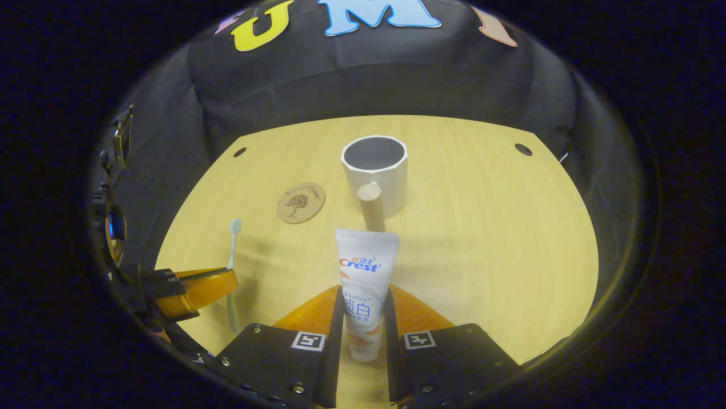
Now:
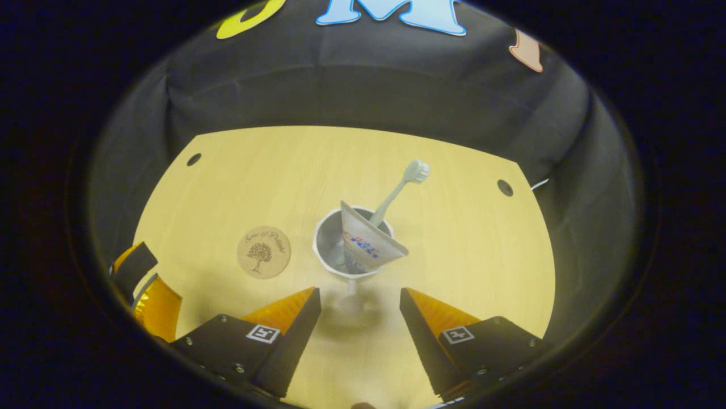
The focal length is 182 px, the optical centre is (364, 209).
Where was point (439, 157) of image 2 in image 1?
[455, 128]
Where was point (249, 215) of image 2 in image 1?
[291, 179]
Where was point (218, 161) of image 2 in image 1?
[261, 151]
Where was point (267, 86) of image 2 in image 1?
[298, 91]
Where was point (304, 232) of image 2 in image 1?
[337, 186]
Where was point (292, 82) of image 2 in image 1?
[319, 85]
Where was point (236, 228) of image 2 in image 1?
[278, 189]
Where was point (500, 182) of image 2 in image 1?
[517, 145]
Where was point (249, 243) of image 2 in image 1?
[288, 196]
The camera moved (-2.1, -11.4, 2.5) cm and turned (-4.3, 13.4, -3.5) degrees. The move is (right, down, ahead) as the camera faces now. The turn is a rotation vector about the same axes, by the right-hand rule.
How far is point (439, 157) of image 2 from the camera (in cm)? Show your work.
Match in image 1: (455, 128)
Lens distortion: too large to triangulate
Estimated depth ≈ 39.4 cm
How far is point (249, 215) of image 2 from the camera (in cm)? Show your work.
Match in image 1: (291, 179)
Lens distortion: too large to triangulate
Estimated depth ≈ 26.6 cm
